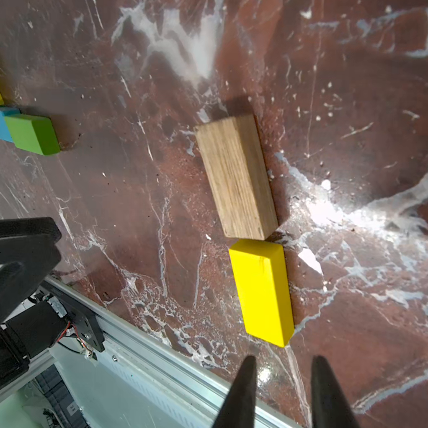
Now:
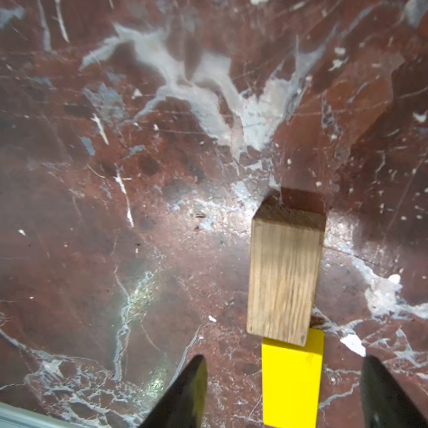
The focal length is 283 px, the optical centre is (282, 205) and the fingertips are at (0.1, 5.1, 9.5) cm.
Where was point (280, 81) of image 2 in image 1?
[208, 16]
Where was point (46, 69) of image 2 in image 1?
[97, 52]
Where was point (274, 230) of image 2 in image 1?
[207, 130]
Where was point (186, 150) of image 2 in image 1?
[168, 91]
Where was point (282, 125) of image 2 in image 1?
[217, 53]
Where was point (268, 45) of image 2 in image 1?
out of view
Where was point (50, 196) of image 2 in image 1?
[112, 144]
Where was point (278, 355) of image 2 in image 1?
[241, 260]
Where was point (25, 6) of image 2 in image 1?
[83, 12]
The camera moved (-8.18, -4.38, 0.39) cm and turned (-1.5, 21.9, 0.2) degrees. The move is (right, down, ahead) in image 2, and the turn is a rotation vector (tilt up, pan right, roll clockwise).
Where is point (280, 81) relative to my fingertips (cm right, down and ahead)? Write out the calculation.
Same point in image 1: (208, 16)
Lens distortion: small
With the camera's turn undone = (208, 16) rotated by (1.5, -21.9, -0.2) degrees = (68, -35)
Disparity in x = 68 - 280 = -212 px
Pixels from centre = 68 - 282 = -214 px
Depth = (focal length × move right - pixels from centre × move ahead) / disparity = (283 × (-8.18) - (-214) × 0.39) / (-212) = (-2314.94 - (-83.46)) / (-212) = -2231.48 / (-212) = 10.5 cm
Right of the camera ≈ -0.1 cm
Down from the camera ≈ -4.3 cm
From the fingertips = (right, down, depth) - fingertips = (-0.1, -4.3, 10.5) - (0.1, 5.1, 9.5) = (-0.2, -9.4, 1.0) cm
Between the fingers? no
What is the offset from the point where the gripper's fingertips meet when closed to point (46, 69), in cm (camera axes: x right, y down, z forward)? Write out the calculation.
Same point in image 1: (97, 52)
Lens distortion: small
With the camera's turn undone = (97, 52) rotated by (1.5, -21.9, -0.2) degrees = (-132, -32)
Disparity in x = -132 - 46 = -178 px
Pixels from centre = -132 - 282 = -414 px
Depth = (focal length × move right - pixels from centre × move ahead) / disparity = (283 × (-8.18) - (-414) × 0.39) / (-178) = (-2314.94 - (-161.46)) / (-178) = -2153.48 / (-178) = 12.1 cm
Right of the camera ≈ -10.1 cm
Down from the camera ≈ -5.4 cm
From the fingertips = (right, down, depth) - fingertips = (-10.1, -5.4, 12.1) - (0.1, 5.1, 9.5) = (-10.2, -10.5, 2.6) cm
Between the fingers? no
